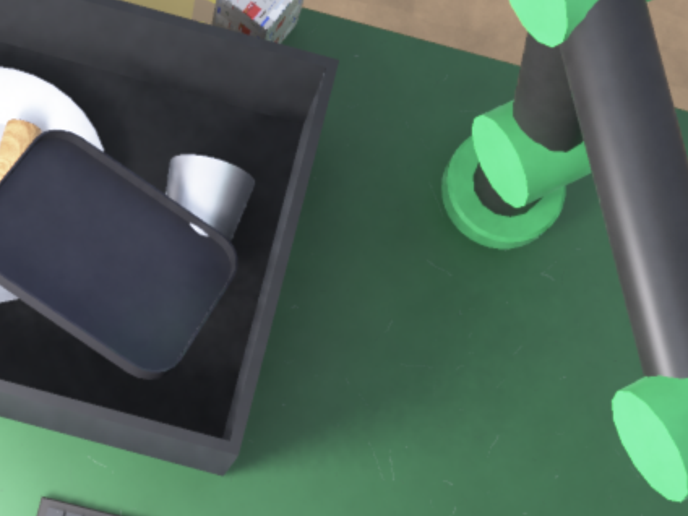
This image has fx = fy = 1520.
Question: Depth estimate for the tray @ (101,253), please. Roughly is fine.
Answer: 1.4 m.

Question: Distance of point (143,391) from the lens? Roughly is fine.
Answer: 1.5 m.

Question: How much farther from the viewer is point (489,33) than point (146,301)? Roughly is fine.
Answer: 0.9 m.

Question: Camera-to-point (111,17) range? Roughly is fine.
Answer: 1.5 m.

